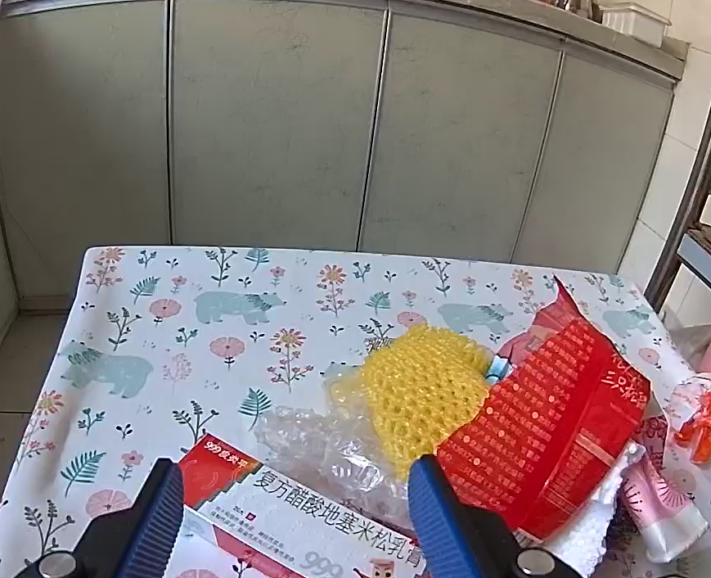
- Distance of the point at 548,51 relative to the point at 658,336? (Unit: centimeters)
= 77.5
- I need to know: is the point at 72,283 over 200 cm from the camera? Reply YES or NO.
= NO
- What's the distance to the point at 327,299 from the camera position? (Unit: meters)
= 0.382
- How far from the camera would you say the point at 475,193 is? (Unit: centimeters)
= 109.4
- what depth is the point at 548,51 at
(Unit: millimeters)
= 941
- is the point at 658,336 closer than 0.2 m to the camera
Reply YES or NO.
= NO
